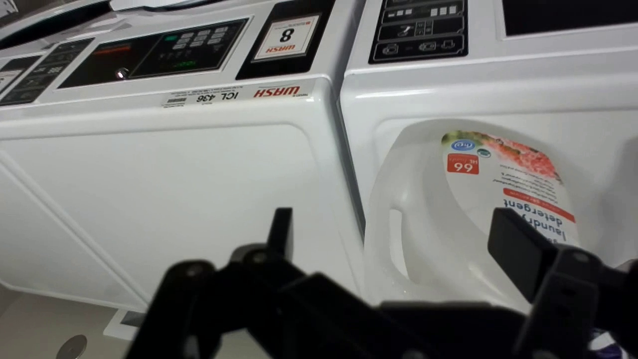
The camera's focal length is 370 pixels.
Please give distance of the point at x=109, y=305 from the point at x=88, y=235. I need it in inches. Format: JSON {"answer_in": 18}
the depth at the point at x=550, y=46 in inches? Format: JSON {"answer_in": 14}
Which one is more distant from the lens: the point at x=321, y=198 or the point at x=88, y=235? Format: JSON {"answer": "point at x=88, y=235"}
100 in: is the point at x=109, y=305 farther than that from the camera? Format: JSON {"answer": false}
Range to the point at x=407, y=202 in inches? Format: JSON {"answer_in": 13}
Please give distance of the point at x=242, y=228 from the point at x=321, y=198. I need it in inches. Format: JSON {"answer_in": 7}
